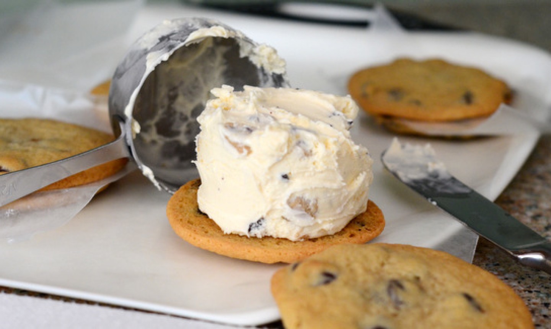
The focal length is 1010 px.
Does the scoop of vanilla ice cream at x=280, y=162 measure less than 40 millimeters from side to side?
No
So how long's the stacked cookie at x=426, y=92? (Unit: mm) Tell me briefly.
Maybe 83 millimeters.
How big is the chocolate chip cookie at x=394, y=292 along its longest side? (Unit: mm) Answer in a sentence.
It comes to about 81 millimeters.
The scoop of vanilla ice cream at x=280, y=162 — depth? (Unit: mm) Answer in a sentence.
It's roughly 363 millimeters from the lens.
